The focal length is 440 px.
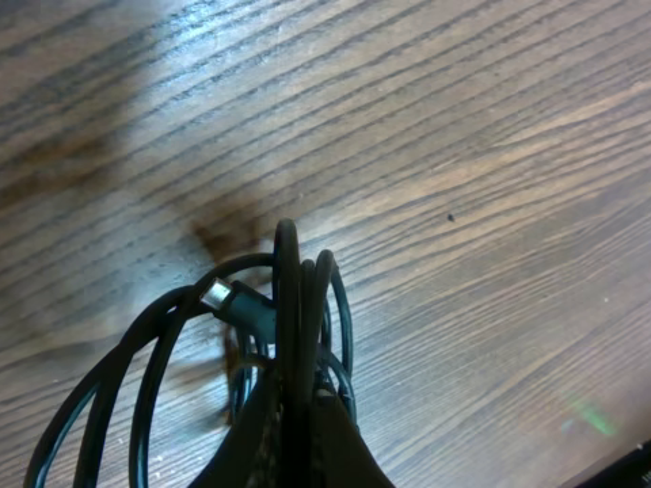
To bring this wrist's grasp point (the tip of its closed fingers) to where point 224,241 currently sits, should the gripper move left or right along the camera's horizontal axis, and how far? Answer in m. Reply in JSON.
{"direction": "left", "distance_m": 0.033}

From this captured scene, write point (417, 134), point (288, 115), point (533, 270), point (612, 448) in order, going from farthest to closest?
point (612, 448) > point (533, 270) > point (417, 134) > point (288, 115)

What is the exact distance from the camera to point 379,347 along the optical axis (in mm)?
228

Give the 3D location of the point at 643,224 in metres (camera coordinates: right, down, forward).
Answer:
(0.195, -0.012, 0.278)

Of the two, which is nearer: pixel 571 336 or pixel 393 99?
pixel 393 99

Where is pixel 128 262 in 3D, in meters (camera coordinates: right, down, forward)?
(-0.071, 0.007, 0.156)

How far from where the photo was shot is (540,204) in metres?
0.232

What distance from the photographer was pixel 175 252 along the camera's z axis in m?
0.162

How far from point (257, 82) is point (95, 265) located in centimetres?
8.5

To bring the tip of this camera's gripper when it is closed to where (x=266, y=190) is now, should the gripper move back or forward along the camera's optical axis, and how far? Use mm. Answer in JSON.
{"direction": "forward", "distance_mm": 72}

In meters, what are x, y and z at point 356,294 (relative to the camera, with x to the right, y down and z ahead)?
(0.014, 0.024, 0.207)

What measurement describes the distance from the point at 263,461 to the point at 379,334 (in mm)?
161

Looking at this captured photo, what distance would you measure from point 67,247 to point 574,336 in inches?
12.02

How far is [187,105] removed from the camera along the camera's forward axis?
0.468 feet

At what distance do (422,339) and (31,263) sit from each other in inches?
7.27

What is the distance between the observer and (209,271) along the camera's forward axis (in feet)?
0.548

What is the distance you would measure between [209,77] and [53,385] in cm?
13.0

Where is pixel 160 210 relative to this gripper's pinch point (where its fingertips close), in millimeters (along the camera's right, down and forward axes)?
(-52, -46, 58)

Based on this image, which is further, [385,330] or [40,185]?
[385,330]

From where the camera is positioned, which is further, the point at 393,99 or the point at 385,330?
the point at 385,330

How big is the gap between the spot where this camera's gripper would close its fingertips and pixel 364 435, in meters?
0.179

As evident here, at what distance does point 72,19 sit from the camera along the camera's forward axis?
120 millimetres

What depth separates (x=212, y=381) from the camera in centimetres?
19.4

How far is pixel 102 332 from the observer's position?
0.163 metres

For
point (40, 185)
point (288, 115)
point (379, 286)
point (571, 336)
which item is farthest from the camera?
point (571, 336)

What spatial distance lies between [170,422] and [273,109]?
143 mm

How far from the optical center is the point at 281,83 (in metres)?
0.152
